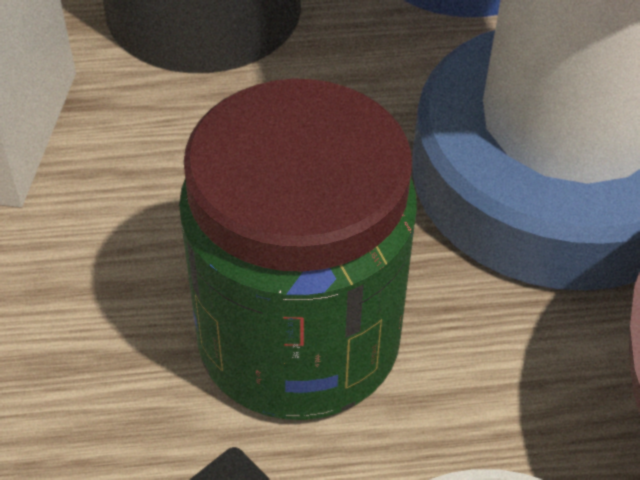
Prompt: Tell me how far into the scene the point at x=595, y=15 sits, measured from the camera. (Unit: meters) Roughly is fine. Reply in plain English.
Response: Looking through the camera, the point at x=595, y=15 is about 0.33m away.

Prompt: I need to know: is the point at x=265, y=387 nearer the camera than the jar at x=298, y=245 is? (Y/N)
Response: N

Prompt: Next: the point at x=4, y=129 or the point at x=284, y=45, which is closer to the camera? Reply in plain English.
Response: Looking at the point at x=4, y=129 and the point at x=284, y=45, the camera sits closer to the point at x=4, y=129.

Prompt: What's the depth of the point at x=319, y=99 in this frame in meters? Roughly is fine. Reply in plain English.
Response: Relative to the camera, the point at x=319, y=99 sits at a depth of 0.33m.

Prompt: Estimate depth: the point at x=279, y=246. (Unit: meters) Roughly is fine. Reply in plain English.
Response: The point at x=279, y=246 appears at a camera distance of 0.29m.

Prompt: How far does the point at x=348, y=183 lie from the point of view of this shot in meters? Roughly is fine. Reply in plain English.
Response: The point at x=348, y=183 lies at roughly 0.30m from the camera.

